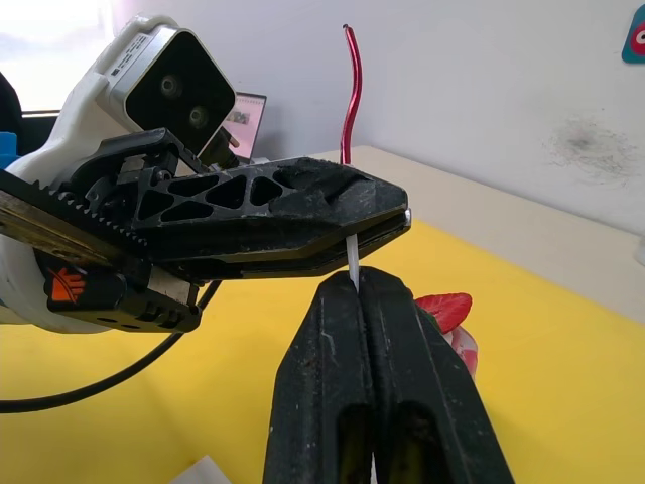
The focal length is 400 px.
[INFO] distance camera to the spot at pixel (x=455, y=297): 23 cm
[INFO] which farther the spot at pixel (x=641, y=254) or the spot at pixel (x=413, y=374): the spot at pixel (x=641, y=254)
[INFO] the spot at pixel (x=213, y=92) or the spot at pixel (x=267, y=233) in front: the spot at pixel (x=267, y=233)
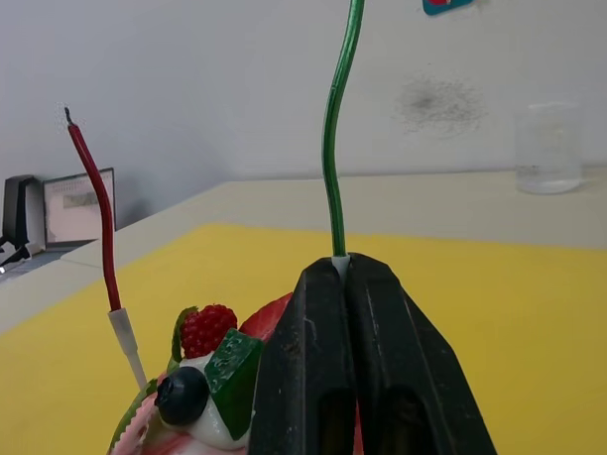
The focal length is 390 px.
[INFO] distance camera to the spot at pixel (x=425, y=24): 54 cm
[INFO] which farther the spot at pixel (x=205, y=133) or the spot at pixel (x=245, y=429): the spot at pixel (x=205, y=133)
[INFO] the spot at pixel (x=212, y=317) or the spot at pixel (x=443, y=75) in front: the spot at pixel (x=212, y=317)
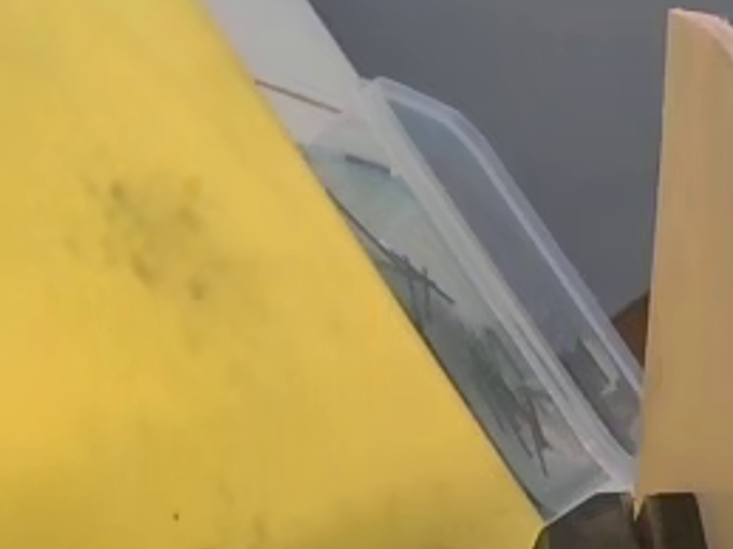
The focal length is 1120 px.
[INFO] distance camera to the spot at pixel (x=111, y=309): 30 cm
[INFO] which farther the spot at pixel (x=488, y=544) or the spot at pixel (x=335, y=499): the spot at pixel (x=488, y=544)
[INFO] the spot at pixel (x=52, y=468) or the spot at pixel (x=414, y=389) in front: the spot at pixel (x=52, y=468)
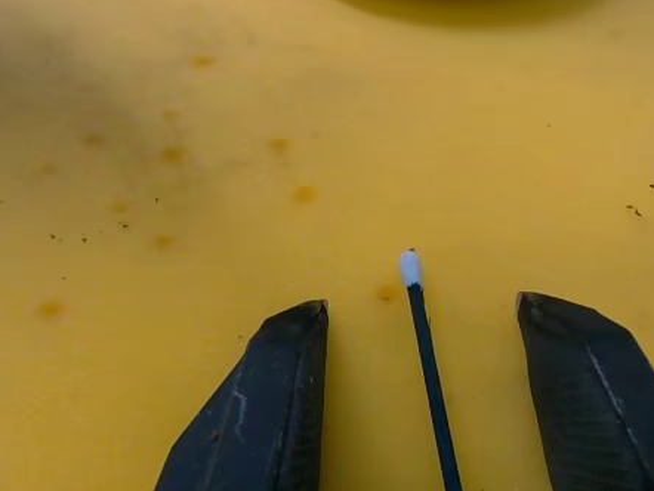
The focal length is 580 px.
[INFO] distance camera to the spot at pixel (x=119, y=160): 14 cm
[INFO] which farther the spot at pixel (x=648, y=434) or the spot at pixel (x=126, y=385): the spot at pixel (x=126, y=385)
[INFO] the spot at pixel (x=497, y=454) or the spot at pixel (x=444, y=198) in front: the spot at pixel (x=497, y=454)
